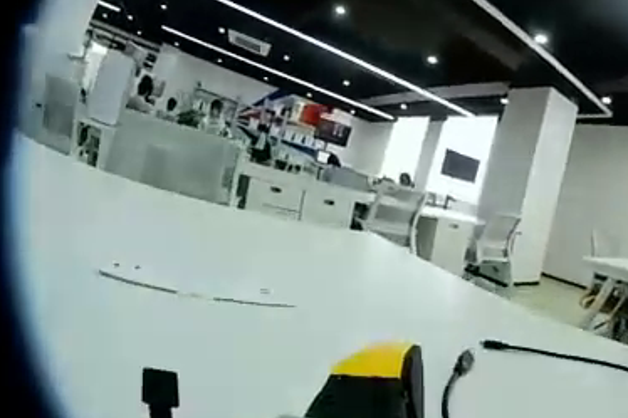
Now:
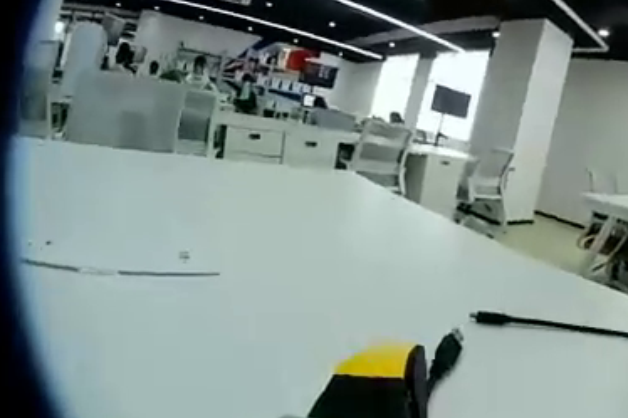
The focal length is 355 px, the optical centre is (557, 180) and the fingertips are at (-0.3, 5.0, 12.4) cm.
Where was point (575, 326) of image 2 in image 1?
[562, 354]
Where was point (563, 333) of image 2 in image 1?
[552, 360]
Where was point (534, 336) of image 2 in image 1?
[529, 362]
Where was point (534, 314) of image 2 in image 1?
[528, 344]
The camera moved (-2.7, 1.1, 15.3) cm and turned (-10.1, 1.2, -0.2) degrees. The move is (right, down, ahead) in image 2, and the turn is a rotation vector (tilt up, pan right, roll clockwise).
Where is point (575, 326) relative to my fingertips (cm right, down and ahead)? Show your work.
In image 1: (562, 354)
Lens distortion: too large to triangulate
Estimated depth ≈ 33.4 cm
Right of the camera ≈ 1.7 cm
Down from the camera ≈ 14.6 cm
Offset = (right, down, depth) - fingertips = (1.7, 14.6, 33.4) - (-0.3, 5.0, 12.4) = (2.0, 9.6, 21.0) cm
Between the fingers? no
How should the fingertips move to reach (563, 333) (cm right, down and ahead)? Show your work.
In image 1: (552, 360)
Lens distortion: too large to triangulate
Estimated depth ≈ 32.6 cm
Right of the camera ≈ 0.5 cm
Down from the camera ≈ 15.0 cm
Offset = (right, down, depth) - fingertips = (0.5, 15.0, 32.6) - (-0.3, 5.0, 12.4) = (0.8, 10.0, 20.2) cm
Between the fingers? no
